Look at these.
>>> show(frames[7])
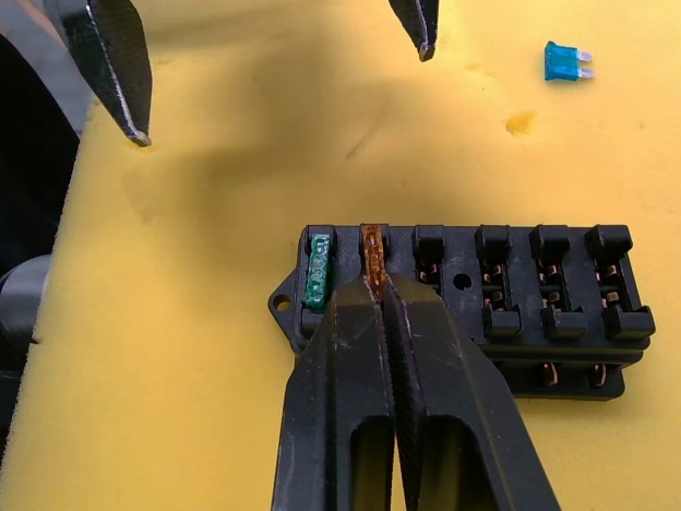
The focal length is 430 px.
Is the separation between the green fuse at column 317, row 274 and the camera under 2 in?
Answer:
No
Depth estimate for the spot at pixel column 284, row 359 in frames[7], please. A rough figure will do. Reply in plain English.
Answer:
The scene depth at the spot at pixel column 284, row 359 in frames[7] is 5 in.
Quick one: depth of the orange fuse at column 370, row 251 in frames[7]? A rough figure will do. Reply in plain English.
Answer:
The depth of the orange fuse at column 370, row 251 in frames[7] is 5 in.
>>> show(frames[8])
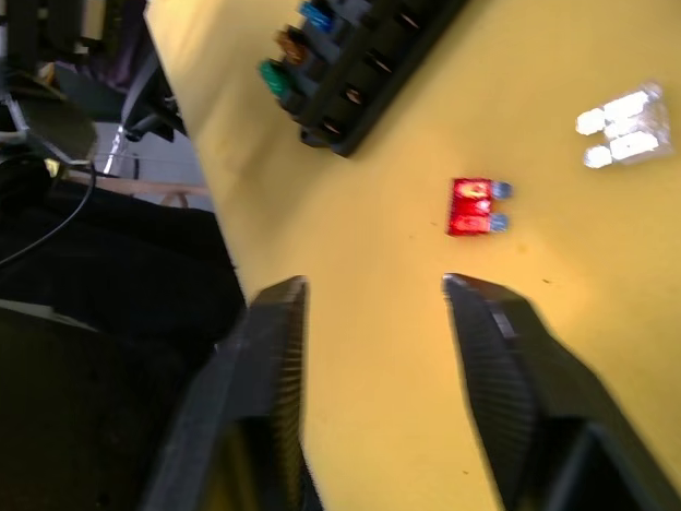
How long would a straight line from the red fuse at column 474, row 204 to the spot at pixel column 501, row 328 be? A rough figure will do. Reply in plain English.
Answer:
Going straight from the red fuse at column 474, row 204 to the spot at pixel column 501, row 328 covers 3 in.
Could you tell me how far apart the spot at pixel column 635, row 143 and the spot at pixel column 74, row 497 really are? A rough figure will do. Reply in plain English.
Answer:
Straight-line distance, the spot at pixel column 635, row 143 to the spot at pixel column 74, row 497: 10 in.
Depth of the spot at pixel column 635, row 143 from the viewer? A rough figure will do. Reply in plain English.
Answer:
From the lens, the spot at pixel column 635, row 143 is about 4 in away.
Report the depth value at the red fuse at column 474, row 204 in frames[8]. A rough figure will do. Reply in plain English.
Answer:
The depth of the red fuse at column 474, row 204 in frames[8] is 5 in.
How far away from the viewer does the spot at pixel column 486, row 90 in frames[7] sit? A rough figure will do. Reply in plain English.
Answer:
Measured from the camera, the spot at pixel column 486, row 90 in frames[7] is 7 in away.
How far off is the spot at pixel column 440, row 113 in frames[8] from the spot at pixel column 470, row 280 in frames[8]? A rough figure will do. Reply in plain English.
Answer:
As the crow flies, the spot at pixel column 470, row 280 in frames[8] to the spot at pixel column 440, row 113 in frames[8] is 3 in.
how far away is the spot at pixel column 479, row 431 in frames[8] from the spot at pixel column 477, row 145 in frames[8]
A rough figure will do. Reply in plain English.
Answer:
The spot at pixel column 477, row 145 in frames[8] and the spot at pixel column 479, row 431 in frames[8] sit about 4 in from each other.
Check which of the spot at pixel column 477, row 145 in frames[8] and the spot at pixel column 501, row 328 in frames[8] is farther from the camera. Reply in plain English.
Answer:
Of the spot at pixel column 477, row 145 in frames[8] and the spot at pixel column 501, row 328 in frames[8], the one sitting further away is the spot at pixel column 477, row 145 in frames[8].
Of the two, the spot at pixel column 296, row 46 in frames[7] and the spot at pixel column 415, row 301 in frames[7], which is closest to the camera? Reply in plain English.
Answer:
In the depth comparison of the spot at pixel column 296, row 46 in frames[7] and the spot at pixel column 415, row 301 in frames[7], the closer one is the spot at pixel column 415, row 301 in frames[7].
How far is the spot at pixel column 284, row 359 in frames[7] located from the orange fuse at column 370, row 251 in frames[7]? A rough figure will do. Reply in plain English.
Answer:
The segment joining the spot at pixel column 284, row 359 in frames[7] and the orange fuse at column 370, row 251 in frames[7] has a length of 2 in.
